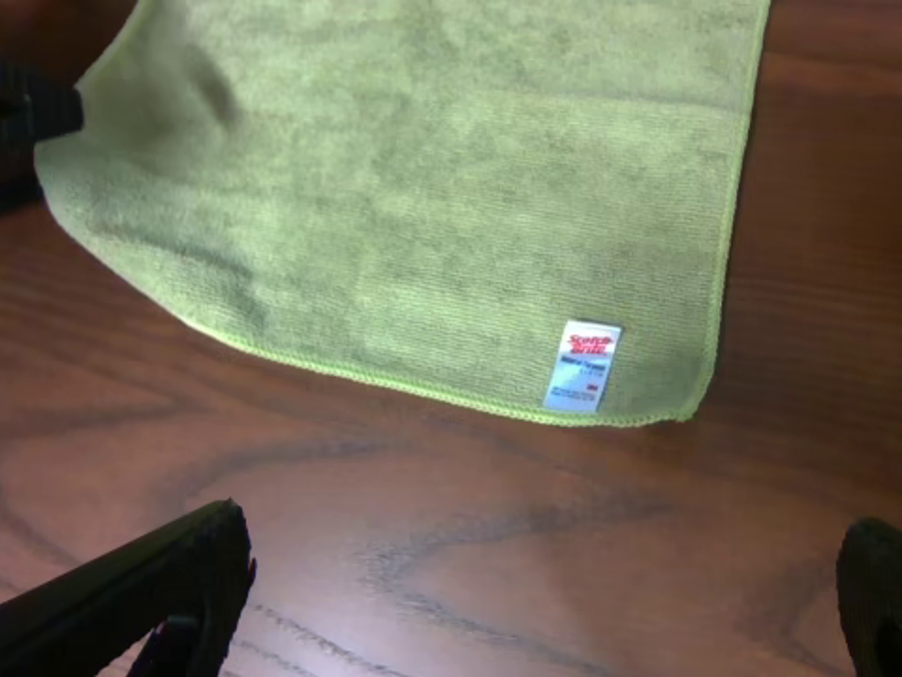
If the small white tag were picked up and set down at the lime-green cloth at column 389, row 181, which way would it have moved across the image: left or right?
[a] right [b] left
b
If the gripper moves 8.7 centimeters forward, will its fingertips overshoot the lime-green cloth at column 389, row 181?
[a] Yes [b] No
b
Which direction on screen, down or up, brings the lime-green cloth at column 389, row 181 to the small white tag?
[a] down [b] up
a
